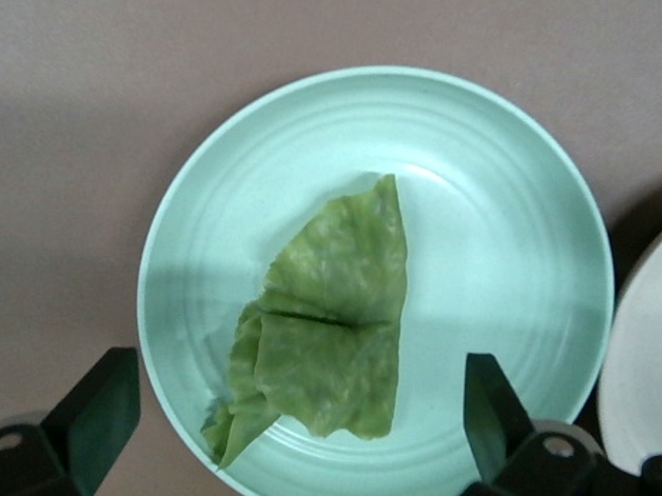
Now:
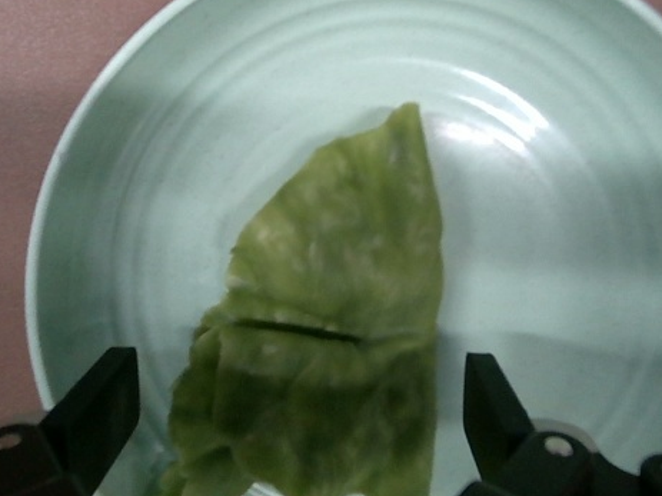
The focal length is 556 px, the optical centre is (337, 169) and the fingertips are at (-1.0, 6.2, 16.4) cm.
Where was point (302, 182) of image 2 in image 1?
[318, 222]
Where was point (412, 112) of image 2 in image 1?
[390, 180]
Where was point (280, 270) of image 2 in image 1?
[303, 278]
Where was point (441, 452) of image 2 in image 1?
[399, 400]
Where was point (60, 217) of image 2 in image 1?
[160, 243]
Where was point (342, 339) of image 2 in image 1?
[340, 325]
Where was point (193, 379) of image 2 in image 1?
[241, 348]
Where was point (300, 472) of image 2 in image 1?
[311, 409]
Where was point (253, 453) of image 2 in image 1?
[280, 397]
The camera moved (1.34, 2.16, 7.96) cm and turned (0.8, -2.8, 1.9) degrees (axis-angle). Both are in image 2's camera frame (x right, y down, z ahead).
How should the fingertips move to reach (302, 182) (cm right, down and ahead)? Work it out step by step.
Same point in image 1: (318, 222)
Lens distortion: small
Without the rotation = (318, 222) rotated by (-0.8, 2.8, -1.9) degrees = (347, 230)
Shift in y = 230 − 182 = 48 px
Pixels from centre = 230 − 169 = 61 px
Depth = (focal length × move down − pixels from centre × move ahead) / shift = (556 × 2.16 − 61 × 7.96) / 48 = (1200.96 − 485.56) / 48 = 715.4 / 48 = 14.9 cm
Right of the camera = (x − centre x) × depth / focal length = (302 − 337) × 14.9 / 556 = -0.9 cm
Down from the camera = (y − centre y) × depth / focal length = (182 − 169) × 14.9 / 556 = 0.3 cm
From the fingertips = (right, down, depth) − fingertips = (-0.9, 0.3, 14.9) − (-1.0, 6.2, 16.4) = (0.1, -5.9, -1.5) cm
If I closed now, would that point be between the fingertips? no
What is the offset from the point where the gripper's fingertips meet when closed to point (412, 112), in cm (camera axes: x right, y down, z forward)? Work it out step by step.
Same point in image 1: (390, 180)
Lens distortion: small
Without the rotation = (390, 180) rotated by (-0.8, 2.8, -1.9) degrees = (418, 186)
Shift in y = 186 − 112 = 74 px
Pixels from centre = 186 − 169 = 17 px
Depth = (focal length × move down − pixels from centre × move ahead) / shift = (556 × 2.16 − 17 × 7.96) / 74 = (1200.96 − 135.32) / 74 = 1065.64 / 74 = 14.4 cm
Right of the camera = (x − centre x) × depth / focal length = (412 − 337) × 14.4 / 556 = 1.9 cm
Down from the camera = (y − centre y) × depth / focal length = (112 − 169) × 14.4 / 556 = -1.5 cm
From the fingertips = (right, down, depth) − fingertips = (1.9, -1.5, 14.4) − (-1.0, 6.2, 16.4) = (2.9, -7.7, -2.0) cm
If I closed now, would that point be between the fingertips? no
